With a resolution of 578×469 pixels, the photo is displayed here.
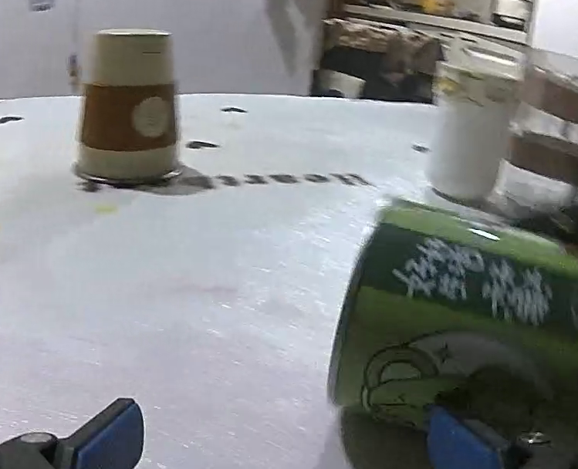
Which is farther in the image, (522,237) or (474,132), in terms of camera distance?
(474,132)

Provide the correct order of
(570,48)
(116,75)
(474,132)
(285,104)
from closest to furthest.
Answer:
(116,75) < (474,132) < (285,104) < (570,48)

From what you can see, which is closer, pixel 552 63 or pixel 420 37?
pixel 552 63

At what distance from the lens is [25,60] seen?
1.13 m

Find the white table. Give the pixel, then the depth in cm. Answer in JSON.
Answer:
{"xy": [149, 299], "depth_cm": 25.0}

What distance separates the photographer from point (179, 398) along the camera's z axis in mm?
190

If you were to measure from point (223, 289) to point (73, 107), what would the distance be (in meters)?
0.43

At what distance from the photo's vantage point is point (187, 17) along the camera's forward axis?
122.6cm

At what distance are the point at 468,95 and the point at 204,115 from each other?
309 millimetres

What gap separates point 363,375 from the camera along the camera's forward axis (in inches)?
5.77

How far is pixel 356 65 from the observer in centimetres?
148.5

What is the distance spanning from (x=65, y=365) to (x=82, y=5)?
1.14 meters

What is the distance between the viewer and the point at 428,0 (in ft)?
9.37

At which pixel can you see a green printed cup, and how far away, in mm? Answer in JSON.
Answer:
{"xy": [485, 322], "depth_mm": 136}

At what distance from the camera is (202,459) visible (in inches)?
6.51

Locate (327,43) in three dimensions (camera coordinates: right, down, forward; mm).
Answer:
(99, -492, 1427)

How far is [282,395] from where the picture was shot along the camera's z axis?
0.20m

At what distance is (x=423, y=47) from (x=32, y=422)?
157.0 centimetres

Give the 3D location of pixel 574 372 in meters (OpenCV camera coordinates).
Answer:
(0.074, 0.035, 0.133)
